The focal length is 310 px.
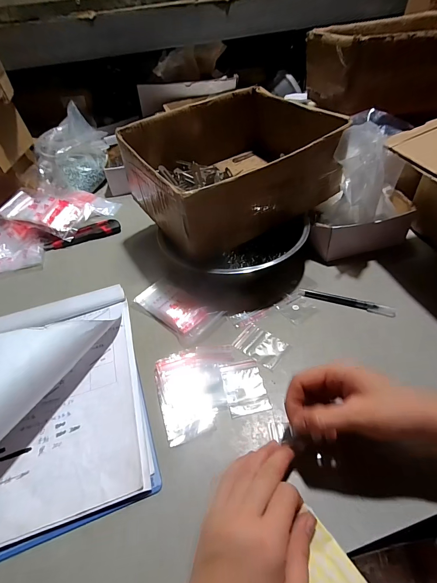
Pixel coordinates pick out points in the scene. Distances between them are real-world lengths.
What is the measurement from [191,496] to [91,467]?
11.0 centimetres

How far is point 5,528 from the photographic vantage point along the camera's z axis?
0.291 meters

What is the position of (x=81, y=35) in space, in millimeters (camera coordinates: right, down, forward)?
(-315, -591, 705)

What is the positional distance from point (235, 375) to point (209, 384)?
36mm

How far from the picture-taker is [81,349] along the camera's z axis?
0.387 m

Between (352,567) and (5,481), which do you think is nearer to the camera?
(352,567)

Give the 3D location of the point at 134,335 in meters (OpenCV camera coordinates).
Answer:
(-0.124, 0.065, 0.452)

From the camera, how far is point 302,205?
0.524m

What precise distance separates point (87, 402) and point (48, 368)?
0.066 m

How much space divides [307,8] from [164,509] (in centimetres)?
108.3

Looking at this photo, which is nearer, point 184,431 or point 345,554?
point 345,554

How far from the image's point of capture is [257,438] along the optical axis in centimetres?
34.2

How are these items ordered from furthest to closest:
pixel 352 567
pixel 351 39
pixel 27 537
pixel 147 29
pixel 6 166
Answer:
1. pixel 147 29
2. pixel 6 166
3. pixel 351 39
4. pixel 27 537
5. pixel 352 567

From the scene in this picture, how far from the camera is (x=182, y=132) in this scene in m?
0.576

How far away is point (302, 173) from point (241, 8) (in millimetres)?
595

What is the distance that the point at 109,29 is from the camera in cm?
71.8

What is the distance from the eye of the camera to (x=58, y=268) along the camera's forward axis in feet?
1.914

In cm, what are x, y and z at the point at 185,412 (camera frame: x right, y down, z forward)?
(-3.9, 14.5, 36.7)

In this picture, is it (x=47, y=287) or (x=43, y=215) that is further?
(x=43, y=215)

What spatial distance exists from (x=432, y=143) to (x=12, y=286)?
2.324 feet

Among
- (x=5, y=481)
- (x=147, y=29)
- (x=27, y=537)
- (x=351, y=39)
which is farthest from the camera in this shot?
(x=147, y=29)

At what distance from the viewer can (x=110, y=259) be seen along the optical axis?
59.0cm

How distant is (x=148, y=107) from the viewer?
858 millimetres
